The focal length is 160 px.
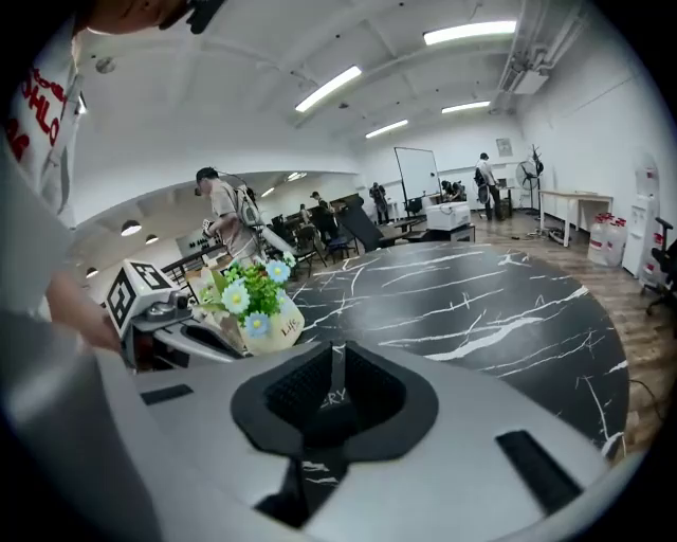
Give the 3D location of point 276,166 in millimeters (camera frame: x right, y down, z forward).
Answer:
(-1399, -2228, 3126)

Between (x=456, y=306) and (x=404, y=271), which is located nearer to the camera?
(x=456, y=306)

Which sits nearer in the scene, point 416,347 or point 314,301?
point 416,347

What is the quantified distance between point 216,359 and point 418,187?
10.359 feet

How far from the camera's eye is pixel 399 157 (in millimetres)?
2167

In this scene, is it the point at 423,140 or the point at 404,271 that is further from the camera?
the point at 423,140

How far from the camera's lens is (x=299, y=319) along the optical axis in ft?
1.032

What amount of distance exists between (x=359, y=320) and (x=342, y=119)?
17.250ft

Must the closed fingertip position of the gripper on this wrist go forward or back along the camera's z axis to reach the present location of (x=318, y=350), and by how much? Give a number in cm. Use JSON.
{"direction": "back", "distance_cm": 2.1}

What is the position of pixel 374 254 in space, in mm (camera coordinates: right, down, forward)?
(149, -45, 643)

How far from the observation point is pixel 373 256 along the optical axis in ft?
2.052

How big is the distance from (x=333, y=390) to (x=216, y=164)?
139.85 inches

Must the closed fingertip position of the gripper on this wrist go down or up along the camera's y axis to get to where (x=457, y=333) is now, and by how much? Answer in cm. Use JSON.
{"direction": "down", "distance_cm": 5.3}

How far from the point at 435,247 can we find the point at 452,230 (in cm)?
119.8

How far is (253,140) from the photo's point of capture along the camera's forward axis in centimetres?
258.8

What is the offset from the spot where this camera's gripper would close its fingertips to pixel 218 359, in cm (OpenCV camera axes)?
(-11.7, 4.4, 2.1)

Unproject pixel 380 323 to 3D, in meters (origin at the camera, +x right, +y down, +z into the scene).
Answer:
(0.077, 0.107, 0.280)

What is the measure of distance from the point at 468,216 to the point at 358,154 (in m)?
5.218

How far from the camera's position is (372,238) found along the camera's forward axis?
61.05 inches

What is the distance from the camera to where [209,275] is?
245 millimetres

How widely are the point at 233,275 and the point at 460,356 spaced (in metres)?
0.373

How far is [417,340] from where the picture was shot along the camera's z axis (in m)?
0.220

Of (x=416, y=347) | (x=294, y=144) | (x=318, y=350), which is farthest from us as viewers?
(x=294, y=144)

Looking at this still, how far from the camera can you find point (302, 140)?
3.543 m

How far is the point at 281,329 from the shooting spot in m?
0.261

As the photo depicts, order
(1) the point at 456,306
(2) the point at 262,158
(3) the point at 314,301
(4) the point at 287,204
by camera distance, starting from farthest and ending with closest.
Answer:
(4) the point at 287,204, (2) the point at 262,158, (3) the point at 314,301, (1) the point at 456,306

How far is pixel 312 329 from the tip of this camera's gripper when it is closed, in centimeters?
22.7
